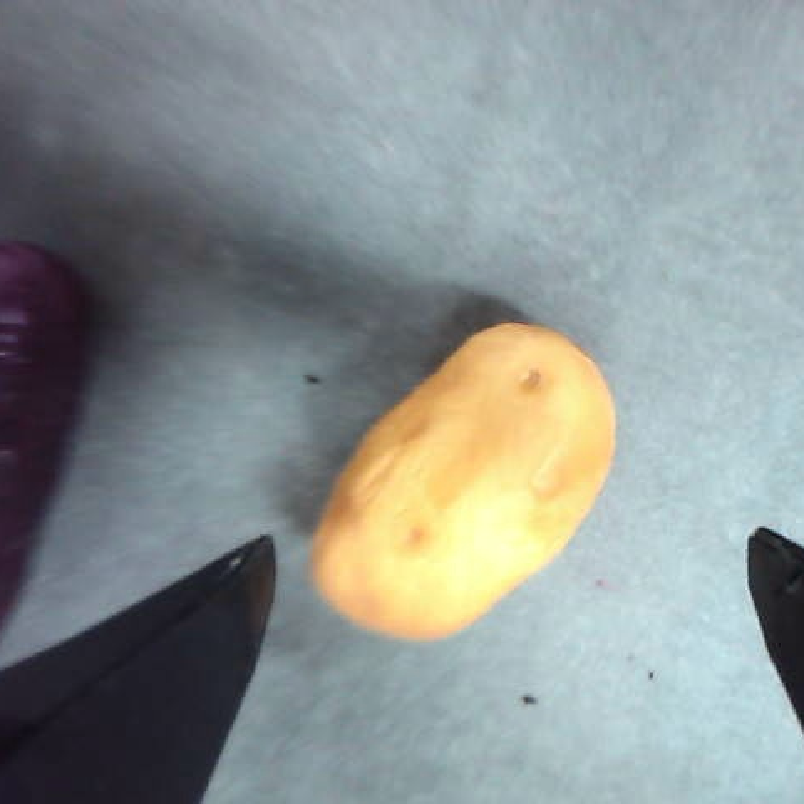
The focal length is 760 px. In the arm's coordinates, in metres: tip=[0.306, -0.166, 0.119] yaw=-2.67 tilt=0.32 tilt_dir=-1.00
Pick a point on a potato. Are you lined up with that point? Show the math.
Potato: pixel (468, 476)
Going straight down, the gripper lands at: (520, 501)
Gap right in the picture ~ -0.013 m
Gap up in the picture ~ 0.007 m
Picture right, in the arm's axes = (cos(yaw), sin(yaw)) = (cos(-2.67), sin(-2.67)) = (-0.891, -0.454)
Picture up, in the arm's axes = (-sin(yaw), cos(yaw)) = (0.454, -0.891)
Move = gap right * picture right + gap up * picture up = -0.013 * (-0.891, -0.454) + 0.007 * (0.454, -0.891) = (0.015, 0.000) m
Target = tip + move = (0.306, -0.166) + (0.015, 0.000) = (0.321, -0.166) m
Distance to move = sqrt(0.015**2 + 0.000**2) = 0.015 m
Lined up (within 0.02 m)? 0.015 < 0.02, so yes
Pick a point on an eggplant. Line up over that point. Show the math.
Eggplant: pixel (7, 402)
Going straight down, the gripper lands at: (520, 501)
Gap right in the picture ~ -0.138 m
Gap up in the picture ~ 0.025 m
Picture right, in the arm's axes = (cos(yaw), sin(yaw)) = (cos(-2.67), sin(-2.67)) = (-0.891, -0.454)
Picture up, in the arm's axes = (-sin(yaw), cos(yaw)) = (0.454, -0.891)
Move = gap right * picture right + gap up * picture up = -0.138 * (-0.891, -0.454) + 0.025 * (0.454, -0.891) = (0.134, 0.040) m
Target = tip + move = (0.306, -0.166) + (0.134, 0.040) = (0.440, -0.126) m
Distance to move = sqrt(0.134**2 + 0.040**2) = 0.140 m
Already lined up (within 0.02 m)? 0.140 >= 0.02, so no
